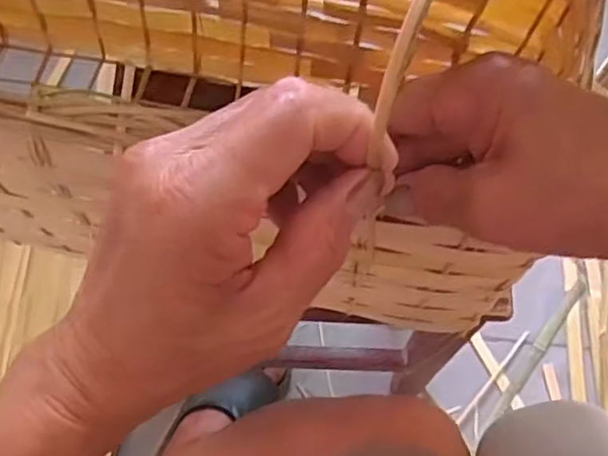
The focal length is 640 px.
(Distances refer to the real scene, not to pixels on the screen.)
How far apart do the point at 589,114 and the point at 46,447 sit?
215mm

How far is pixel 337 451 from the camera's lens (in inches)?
15.17

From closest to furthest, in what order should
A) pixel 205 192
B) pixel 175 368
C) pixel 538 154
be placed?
1. pixel 205 192
2. pixel 175 368
3. pixel 538 154

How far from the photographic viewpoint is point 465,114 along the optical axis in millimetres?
250

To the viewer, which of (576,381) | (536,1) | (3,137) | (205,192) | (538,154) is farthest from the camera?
(576,381)

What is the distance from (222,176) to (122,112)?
14.2 cm

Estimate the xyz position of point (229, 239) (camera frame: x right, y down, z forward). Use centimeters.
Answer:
(-2.2, 0.4, 18.6)

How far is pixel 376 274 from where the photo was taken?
14.68 inches

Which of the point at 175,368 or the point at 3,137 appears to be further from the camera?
the point at 3,137

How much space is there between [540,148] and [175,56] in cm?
38.6

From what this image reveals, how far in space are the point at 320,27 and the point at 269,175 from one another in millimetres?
337

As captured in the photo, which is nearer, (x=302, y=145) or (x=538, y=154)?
(x=302, y=145)

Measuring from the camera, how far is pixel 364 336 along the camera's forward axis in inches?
33.14

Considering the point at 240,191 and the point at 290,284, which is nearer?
the point at 240,191

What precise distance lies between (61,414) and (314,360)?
48.0cm

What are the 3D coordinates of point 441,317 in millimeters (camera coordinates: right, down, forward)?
(93, 62, 436)

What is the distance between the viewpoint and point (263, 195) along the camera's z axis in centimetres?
18.8

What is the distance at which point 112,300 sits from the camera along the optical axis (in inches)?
7.89

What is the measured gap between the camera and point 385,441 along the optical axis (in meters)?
0.38

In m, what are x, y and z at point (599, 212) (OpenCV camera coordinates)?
(0.097, -0.004, 0.218)

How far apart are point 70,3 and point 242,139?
1.309 ft

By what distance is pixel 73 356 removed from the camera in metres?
0.21

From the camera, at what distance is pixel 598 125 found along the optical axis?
0.23 m
